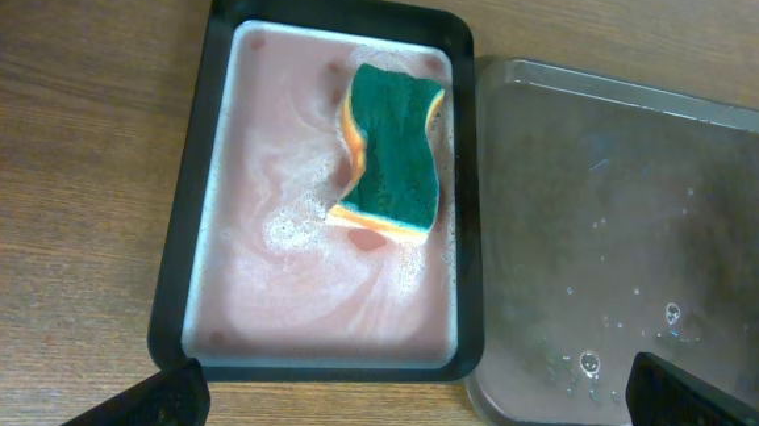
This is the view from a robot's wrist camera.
Give the distance from the end effector fingertips to the black basin at pixel <176, 275>.
A: 0.351 m
B: 0.213 m
B
Measure the gap from the fingertips to the sponge at pixel <391, 151>.
A: 0.423 m
B: 0.214 m
B
